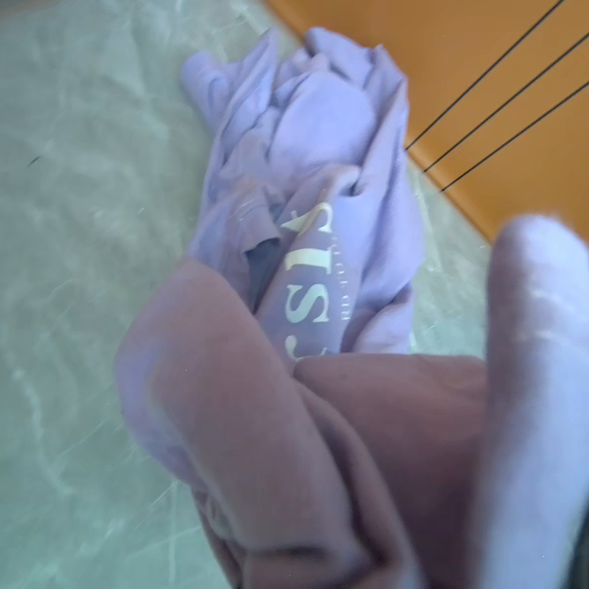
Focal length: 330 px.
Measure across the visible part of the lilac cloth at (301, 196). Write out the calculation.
True span ≈ 18.0 cm
Opposite edges: (201, 201), (411, 192)
Apparent span = √((411 - 201)² + (201 - 192)²) = 210 px
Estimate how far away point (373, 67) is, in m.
0.339
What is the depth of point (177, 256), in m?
0.223
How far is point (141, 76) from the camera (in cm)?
25.2
